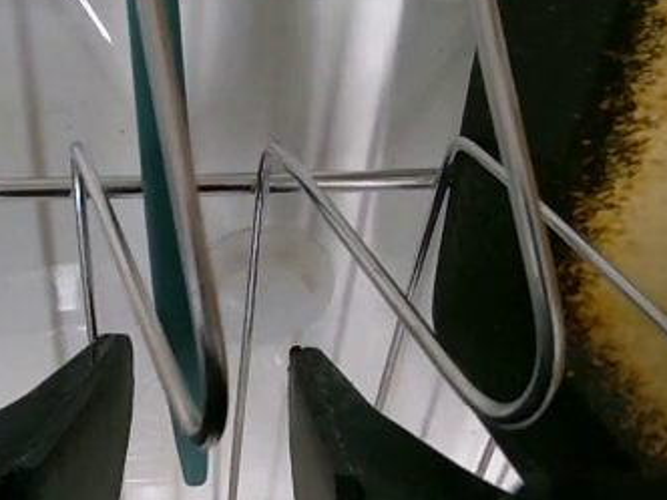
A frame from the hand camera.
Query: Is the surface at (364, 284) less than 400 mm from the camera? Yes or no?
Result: yes
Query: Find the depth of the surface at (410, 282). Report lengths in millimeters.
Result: 198 mm
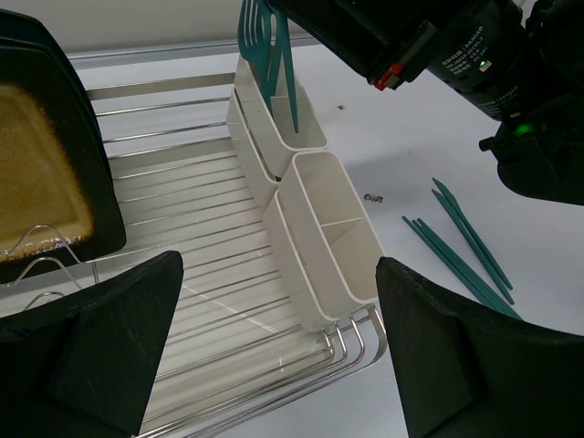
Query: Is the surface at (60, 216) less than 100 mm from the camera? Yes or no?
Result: no
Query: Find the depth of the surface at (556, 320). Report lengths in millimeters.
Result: 476 mm
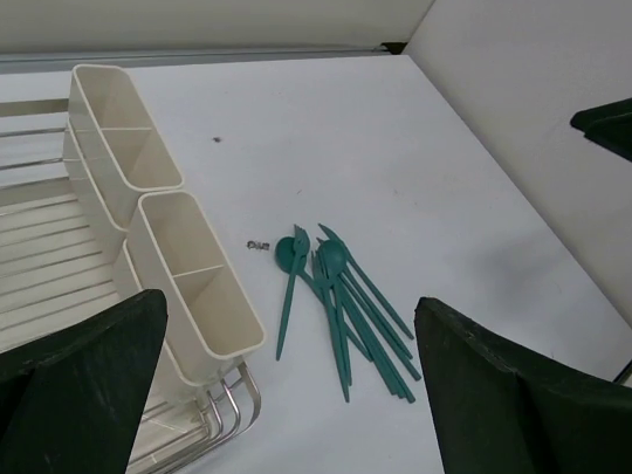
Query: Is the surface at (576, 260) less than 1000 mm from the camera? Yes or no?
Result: yes
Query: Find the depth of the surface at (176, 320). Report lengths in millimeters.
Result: 289 mm
